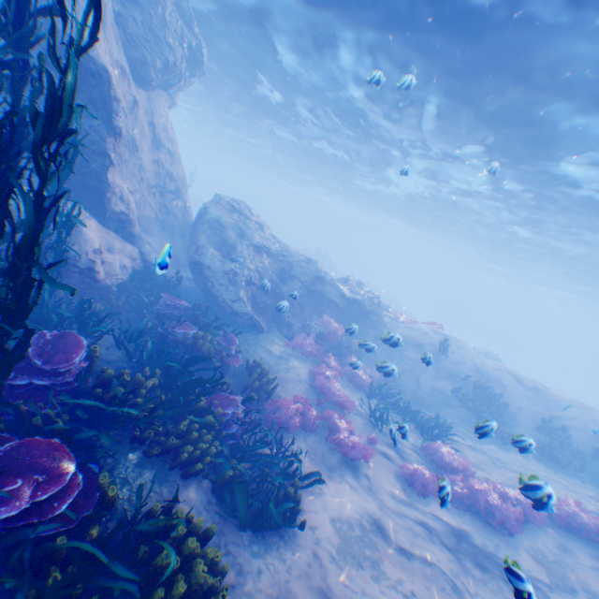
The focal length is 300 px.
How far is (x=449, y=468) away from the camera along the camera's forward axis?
9.91 meters

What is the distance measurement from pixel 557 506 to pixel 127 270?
15722 millimetres

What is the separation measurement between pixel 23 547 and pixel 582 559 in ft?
38.5

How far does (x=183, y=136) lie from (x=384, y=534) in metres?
61.3

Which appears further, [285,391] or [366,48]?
[366,48]

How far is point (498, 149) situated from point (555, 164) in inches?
97.5

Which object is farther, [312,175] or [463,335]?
[463,335]

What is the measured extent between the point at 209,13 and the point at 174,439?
58.7 feet

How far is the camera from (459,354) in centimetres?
1688

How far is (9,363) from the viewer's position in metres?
3.38

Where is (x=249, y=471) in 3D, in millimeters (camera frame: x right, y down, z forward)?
(-1083, 3716, 6480)

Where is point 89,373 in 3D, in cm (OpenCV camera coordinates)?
(-381, 135, 543)

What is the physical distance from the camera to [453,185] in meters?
21.5

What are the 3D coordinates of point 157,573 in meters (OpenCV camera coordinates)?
(-1.75, 3.37, 3.69)

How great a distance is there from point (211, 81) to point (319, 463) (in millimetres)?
25697

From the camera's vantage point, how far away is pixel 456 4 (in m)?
8.36

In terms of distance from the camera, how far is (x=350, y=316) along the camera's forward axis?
16984 millimetres

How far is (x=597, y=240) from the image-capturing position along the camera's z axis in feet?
65.4

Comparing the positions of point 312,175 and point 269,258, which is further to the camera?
point 312,175

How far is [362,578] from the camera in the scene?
5562mm

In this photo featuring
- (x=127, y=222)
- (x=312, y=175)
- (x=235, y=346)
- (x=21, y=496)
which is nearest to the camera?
(x=21, y=496)

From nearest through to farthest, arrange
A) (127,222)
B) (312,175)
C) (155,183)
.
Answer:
(127,222) < (155,183) < (312,175)

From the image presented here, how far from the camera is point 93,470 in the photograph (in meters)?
4.24
